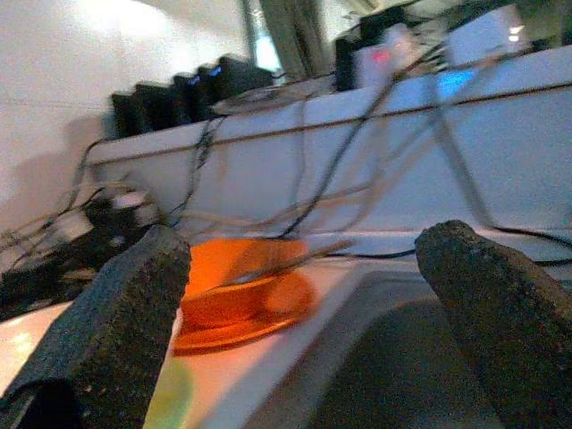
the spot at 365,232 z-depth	498 millimeters
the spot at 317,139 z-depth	490 millimeters
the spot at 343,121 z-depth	464 millimeters
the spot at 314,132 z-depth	490 millimeters
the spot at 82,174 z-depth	768 millimeters
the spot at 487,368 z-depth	76 millimeters
